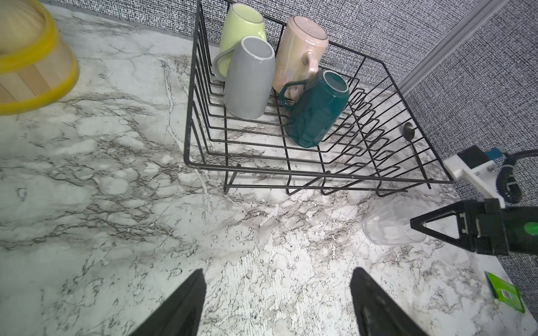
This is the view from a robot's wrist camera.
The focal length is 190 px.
Q: How far does the dark teal mug at pixel [320, 105] sit from the gripper fingertips? No need to be exact.
A: 26 cm
Q: Side of the pale pink mug at pixel [305, 40] with respect to the end effector: left or right?
A: right
Q: need to line the fingers up with the rack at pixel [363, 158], which way, left or right?
A: right
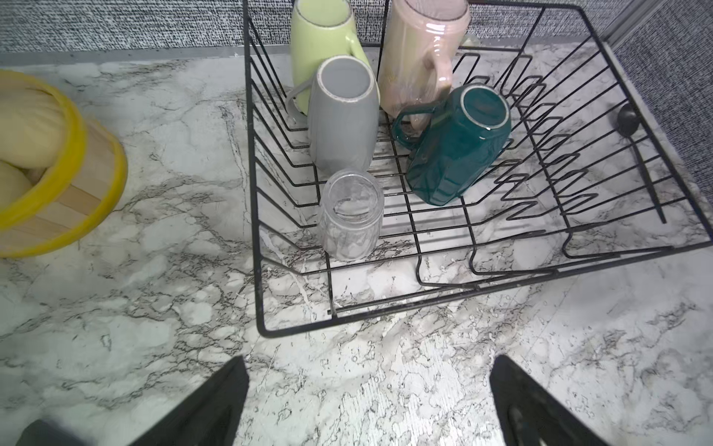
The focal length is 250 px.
Q: How far does the pink mug at pixel [427, 28] sit from the gripper fingertips? No need to be exact.
A: 28 cm
Q: Side of the dark teal mug at pixel [459, 144] with respect to the end effector: left or right?
A: right
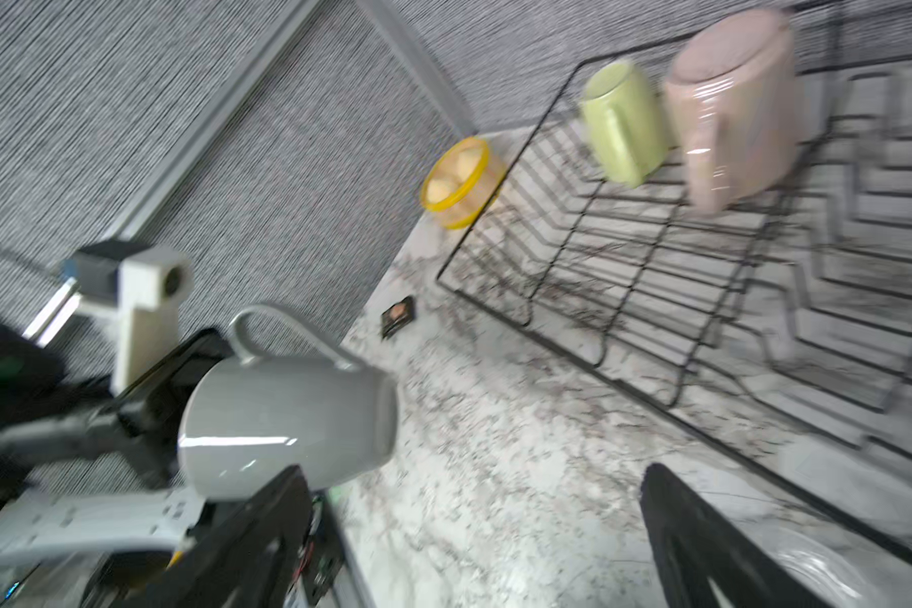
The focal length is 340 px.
Q: How far does the light green mug sit from the gripper fingertips? No need to be exact.
A: 38 cm
